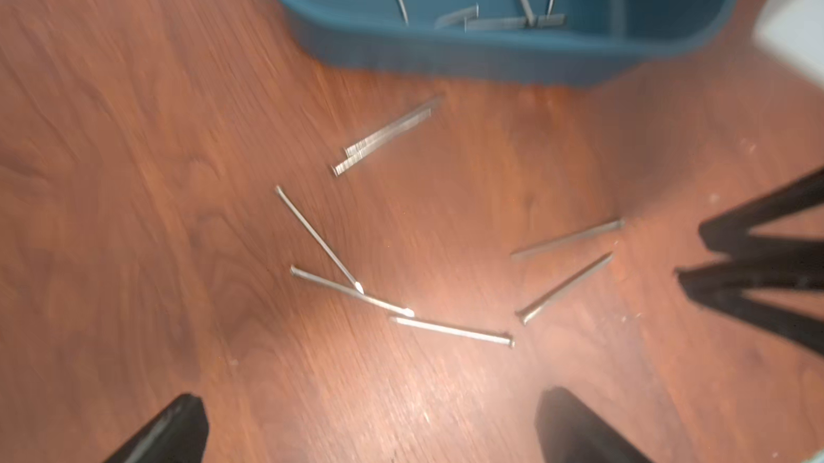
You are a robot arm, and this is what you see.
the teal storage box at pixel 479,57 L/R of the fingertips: right
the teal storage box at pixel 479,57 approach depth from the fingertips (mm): 138
